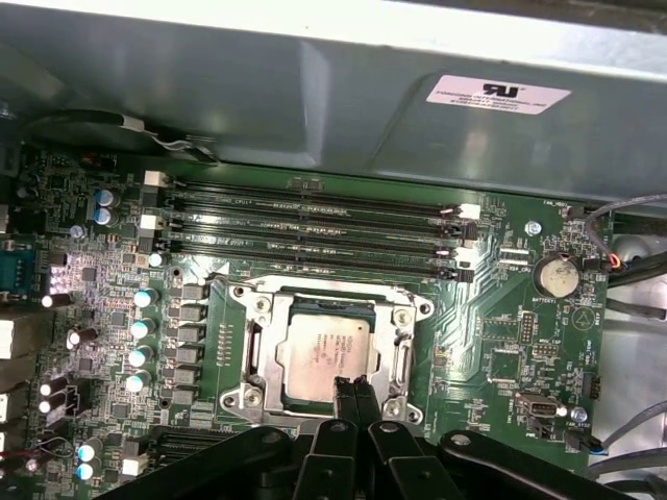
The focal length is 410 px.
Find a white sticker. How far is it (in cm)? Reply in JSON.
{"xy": [456, 91], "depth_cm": 10.0}
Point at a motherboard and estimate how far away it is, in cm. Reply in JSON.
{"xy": [204, 296], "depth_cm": 20.6}
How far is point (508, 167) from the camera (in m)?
0.169
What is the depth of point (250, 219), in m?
0.208
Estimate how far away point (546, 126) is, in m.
0.118
